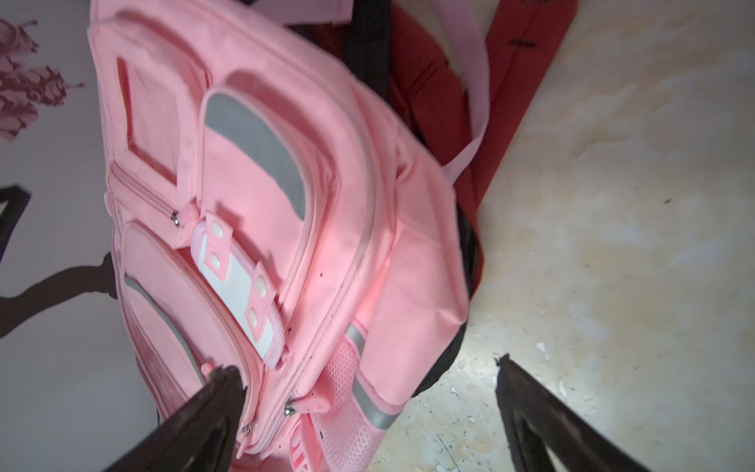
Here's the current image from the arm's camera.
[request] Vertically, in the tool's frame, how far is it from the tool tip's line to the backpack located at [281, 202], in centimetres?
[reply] 3.3 up
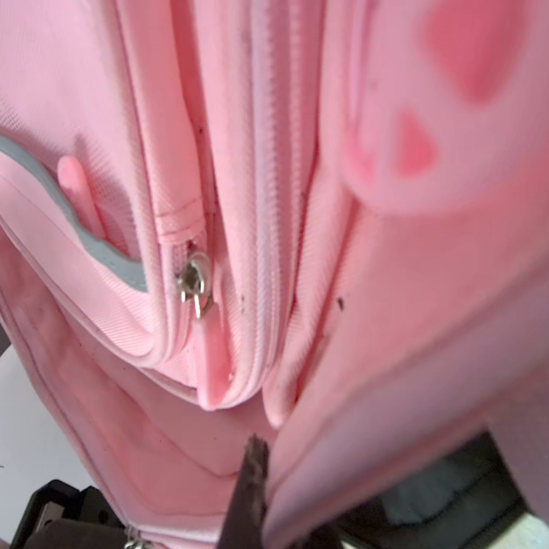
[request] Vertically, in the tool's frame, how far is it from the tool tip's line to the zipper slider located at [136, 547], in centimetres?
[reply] 7.5 down
